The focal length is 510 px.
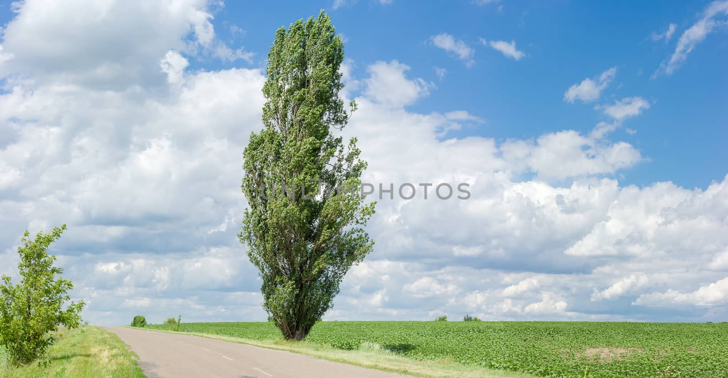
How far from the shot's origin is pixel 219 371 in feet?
55.9

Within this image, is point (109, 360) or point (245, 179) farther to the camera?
point (245, 179)

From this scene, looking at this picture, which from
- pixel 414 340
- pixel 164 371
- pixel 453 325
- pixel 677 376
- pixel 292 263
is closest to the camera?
pixel 164 371

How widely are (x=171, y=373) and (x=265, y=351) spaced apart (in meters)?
8.83

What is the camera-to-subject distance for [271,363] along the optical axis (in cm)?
1938

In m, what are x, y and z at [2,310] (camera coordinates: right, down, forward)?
(-14.26, 4.78, 19.98)

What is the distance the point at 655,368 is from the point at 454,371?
12291 mm

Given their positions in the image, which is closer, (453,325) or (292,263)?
(292,263)

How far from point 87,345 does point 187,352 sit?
7.55 metres

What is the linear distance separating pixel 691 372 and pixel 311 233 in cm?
2136

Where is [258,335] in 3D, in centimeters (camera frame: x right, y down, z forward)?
(-1165, 1611, 5584)

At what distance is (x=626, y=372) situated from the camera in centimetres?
2456

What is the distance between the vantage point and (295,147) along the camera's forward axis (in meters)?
31.7

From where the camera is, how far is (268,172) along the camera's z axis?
32.8 meters

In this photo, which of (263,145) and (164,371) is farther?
(263,145)

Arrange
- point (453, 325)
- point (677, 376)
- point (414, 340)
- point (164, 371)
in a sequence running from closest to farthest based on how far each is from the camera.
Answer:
point (164, 371), point (677, 376), point (414, 340), point (453, 325)

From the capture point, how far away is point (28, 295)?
20.3m

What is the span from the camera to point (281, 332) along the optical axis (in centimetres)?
3319

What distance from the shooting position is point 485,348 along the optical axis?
35.6 m

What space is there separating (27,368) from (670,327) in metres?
68.5

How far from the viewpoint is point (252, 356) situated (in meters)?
22.3

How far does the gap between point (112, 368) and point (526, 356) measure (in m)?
22.3

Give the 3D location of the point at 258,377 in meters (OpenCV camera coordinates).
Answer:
(-3.20, 5.73, 15.41)
